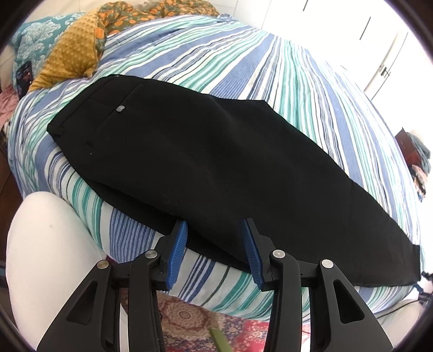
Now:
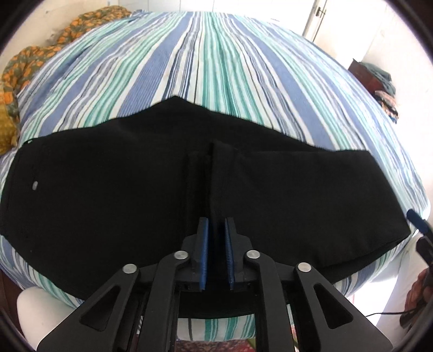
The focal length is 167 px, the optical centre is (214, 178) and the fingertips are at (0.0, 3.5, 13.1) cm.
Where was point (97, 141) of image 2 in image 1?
[197, 102]
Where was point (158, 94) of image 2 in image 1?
[243, 94]
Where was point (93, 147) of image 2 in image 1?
[193, 105]
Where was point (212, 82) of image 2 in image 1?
[286, 104]
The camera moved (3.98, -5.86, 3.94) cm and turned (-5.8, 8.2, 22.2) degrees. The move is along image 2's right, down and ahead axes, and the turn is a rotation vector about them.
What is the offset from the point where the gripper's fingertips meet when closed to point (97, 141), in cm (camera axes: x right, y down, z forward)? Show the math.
Same point in image 1: (197, 102)
Lens distortion: noticeable, but triangulation still works here
Corrected for the turn = (197, 102) rotated by (5.8, -8.2, -22.2) degrees = (138, 96)
Parallax in y = 96 - 141 = -45 px
Pixels from centre = 96 - 178 = -82 px
Depth = (focal length * move down - pixels from centre * move ahead) / parallax = (167 * (-5.86) - (-82) * 3.94) / (-45) = (-978.62 - (-323.08)) / (-45) = -655.54 / (-45) = 14.6 cm
Right of the camera ~ -12.8 cm
Down from the camera ~ -4.0 cm
Offset = (right, down, depth) - fingertips = (-12.8, -4.0, 14.6) - (0.0, 3.5, 13.1) = (-12.8, -7.5, 1.5) cm
Between the fingers? no
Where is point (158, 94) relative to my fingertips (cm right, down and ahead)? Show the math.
Same point in image 1: (243, 94)
Lens distortion: too large to triangulate
Depth ~ 24.4 cm
Right of the camera ~ -9.5 cm
Down from the camera ~ -14.1 cm
Offset = (right, down, depth) - fingertips = (-9.5, -14.1, 24.4) - (0.0, 3.5, 13.1) = (-9.5, -17.6, 11.3) cm
Between the fingers? no
